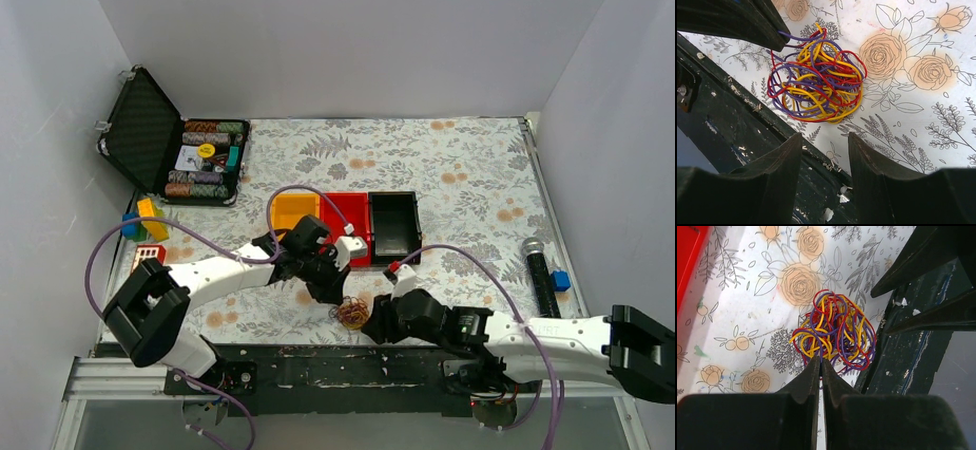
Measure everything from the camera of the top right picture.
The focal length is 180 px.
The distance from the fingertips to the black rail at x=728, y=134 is 185 millimetres.
